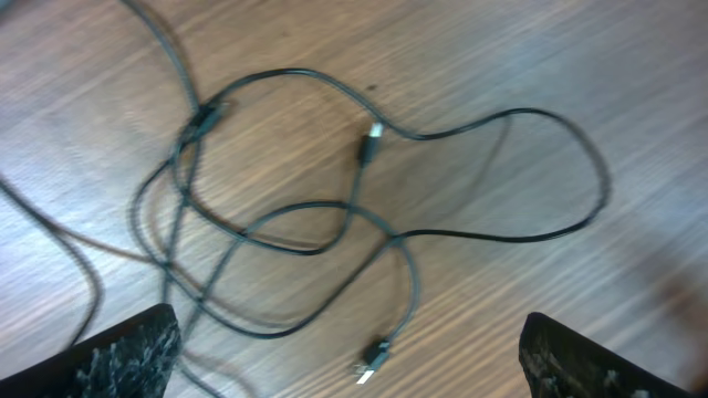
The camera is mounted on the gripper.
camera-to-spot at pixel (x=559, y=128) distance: 26.3 centimeters
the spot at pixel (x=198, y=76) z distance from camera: 21.4 centimeters
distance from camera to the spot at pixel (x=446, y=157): 24.9 centimeters
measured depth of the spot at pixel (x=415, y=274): 25.5 centimeters
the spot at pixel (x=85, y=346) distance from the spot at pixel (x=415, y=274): 21.2 centimeters
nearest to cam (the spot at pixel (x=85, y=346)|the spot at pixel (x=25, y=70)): The spot at pixel (x=85, y=346)
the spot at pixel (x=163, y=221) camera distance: 22.0 centimeters
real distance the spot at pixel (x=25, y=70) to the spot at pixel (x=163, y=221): 11.0 centimeters
